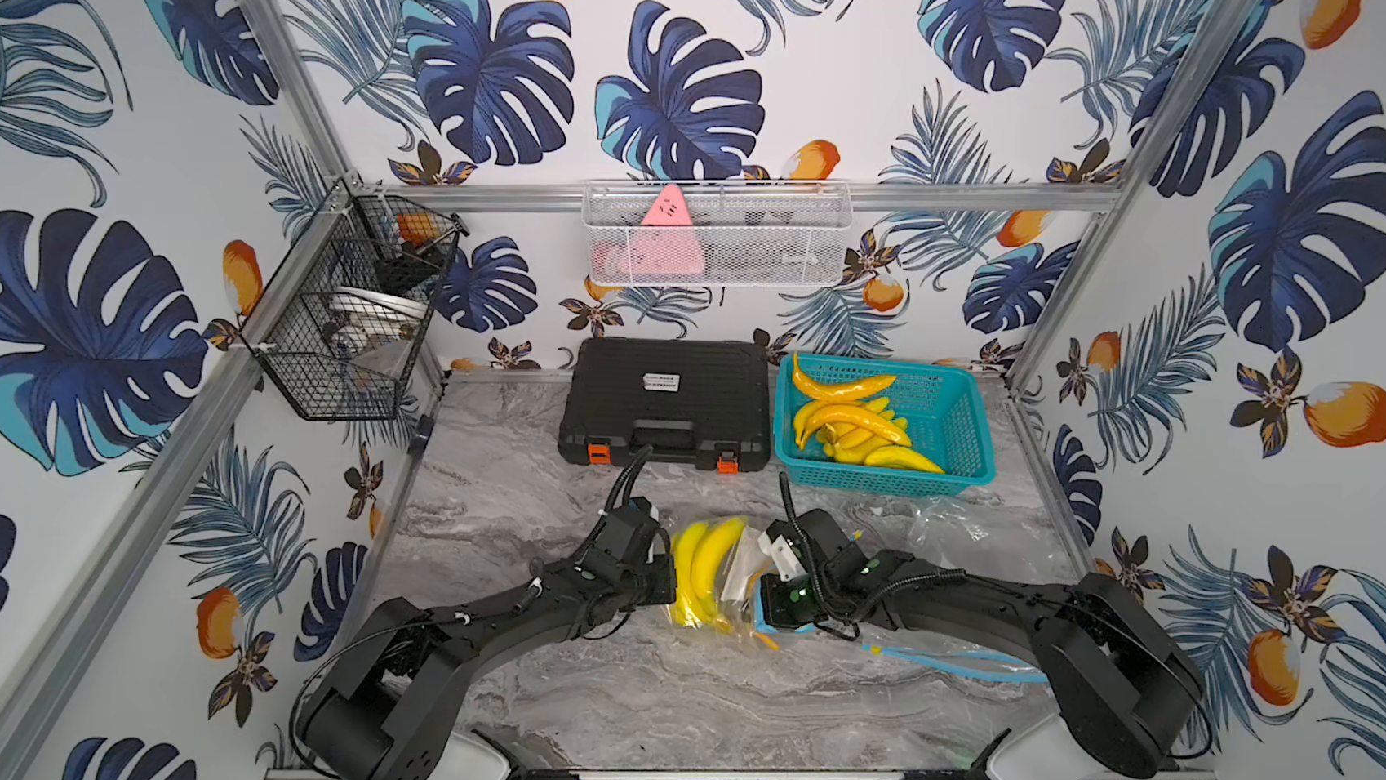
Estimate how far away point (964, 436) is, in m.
1.058
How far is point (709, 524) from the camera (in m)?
0.950
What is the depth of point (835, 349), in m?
1.242
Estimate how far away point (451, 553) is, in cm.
98.9
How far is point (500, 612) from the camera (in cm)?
54.1
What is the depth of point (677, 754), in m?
0.805
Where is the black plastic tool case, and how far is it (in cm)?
(660, 403), 110.3 cm
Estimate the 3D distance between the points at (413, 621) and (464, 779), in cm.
21.5
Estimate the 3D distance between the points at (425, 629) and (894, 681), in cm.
65.5
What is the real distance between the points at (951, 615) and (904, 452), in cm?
50.4
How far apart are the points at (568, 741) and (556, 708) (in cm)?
4.7
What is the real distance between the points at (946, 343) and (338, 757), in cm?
119.1
